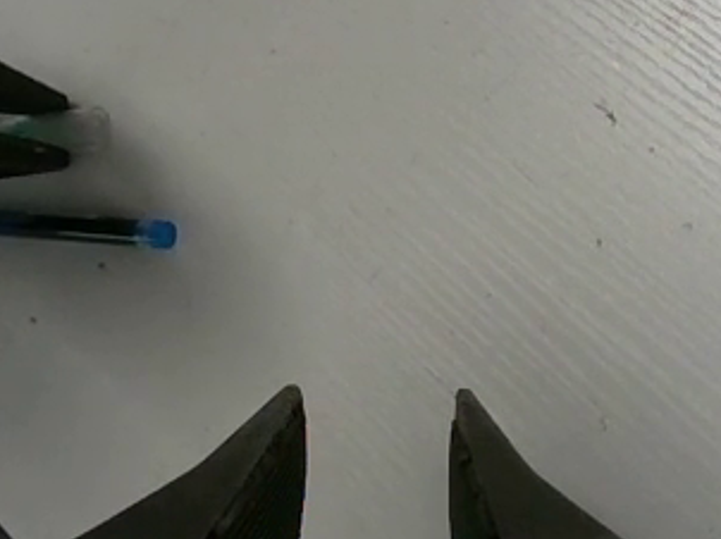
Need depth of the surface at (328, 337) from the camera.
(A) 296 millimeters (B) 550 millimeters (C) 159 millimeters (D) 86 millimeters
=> A
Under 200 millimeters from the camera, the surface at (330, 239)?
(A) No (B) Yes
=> A
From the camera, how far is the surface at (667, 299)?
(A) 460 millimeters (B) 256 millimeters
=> B
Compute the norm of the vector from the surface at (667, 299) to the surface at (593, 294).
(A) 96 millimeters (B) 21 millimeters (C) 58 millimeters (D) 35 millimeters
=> B
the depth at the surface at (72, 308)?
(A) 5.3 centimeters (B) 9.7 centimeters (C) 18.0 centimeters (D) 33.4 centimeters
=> D
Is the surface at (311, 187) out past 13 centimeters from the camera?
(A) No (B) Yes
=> B
